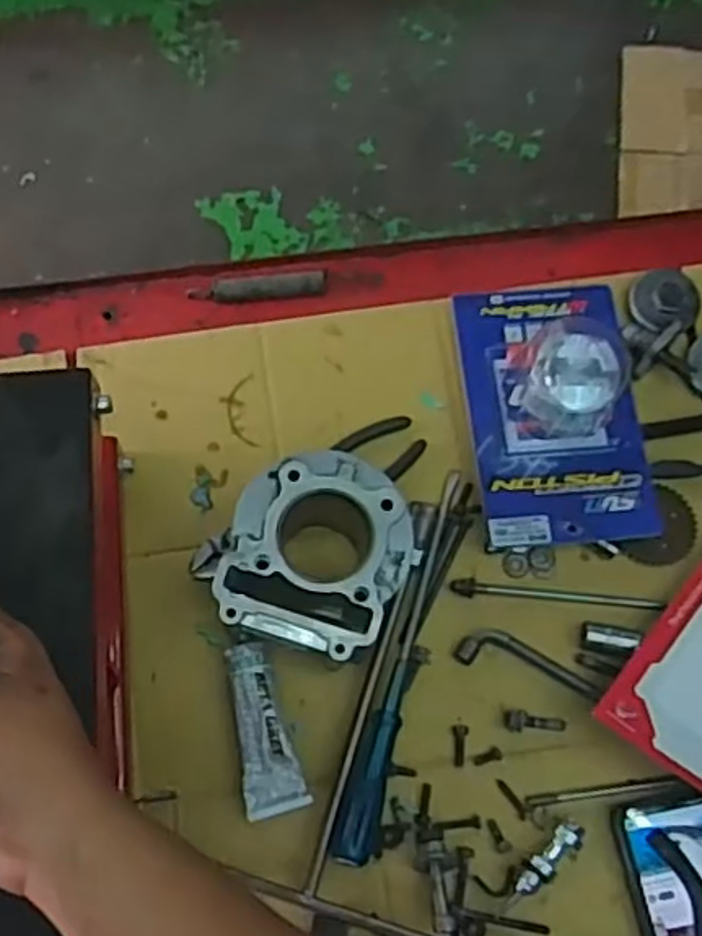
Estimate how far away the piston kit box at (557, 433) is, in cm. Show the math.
Edge pixels: (535, 288), (576, 544)
True size across the line of sight ≈ 18.7 cm
Apparent size = √((576 − 535)² + (544 − 288)²) = 259 px
Focal length ≈ 930 px
Depth = focal length × true size / apparent size = 930 × 18.7 / 259 = 67.1 cm
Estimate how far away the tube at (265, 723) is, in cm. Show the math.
Edge pixels: (228, 647), (281, 815)
True size across the line of sight ≈ 12.3 cm
Apparent size = √((281 − 228)² + (815 − 647)²) = 176 px
Depth = focal length × true size / apparent size = 930 × 12.3 / 176 = 65.0 cm
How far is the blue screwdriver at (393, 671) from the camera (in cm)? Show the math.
Edge pixels: (455, 477), (348, 863)
True size across the line of sight ≈ 28.2 cm
Apparent size = √((455 − 348)² + (863 − 477)²) = 401 px
Depth = focal length × true size / apparent size = 930 × 28.2 / 401 = 65.4 cm
